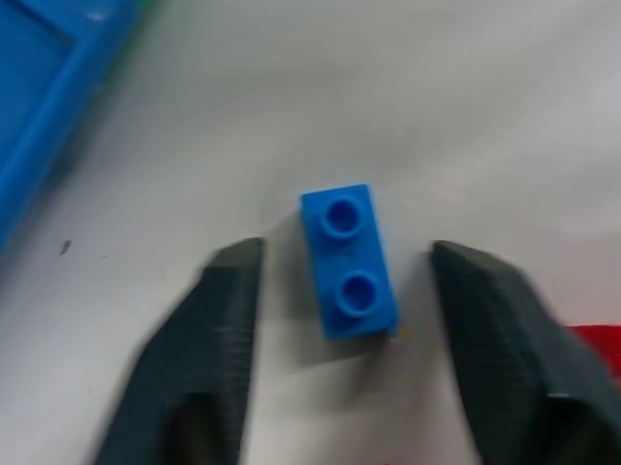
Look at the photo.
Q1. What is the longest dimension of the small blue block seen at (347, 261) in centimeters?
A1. 3.2 cm

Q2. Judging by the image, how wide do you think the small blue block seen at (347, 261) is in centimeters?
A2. 1.5 cm

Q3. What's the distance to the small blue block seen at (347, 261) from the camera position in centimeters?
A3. 9.8 cm

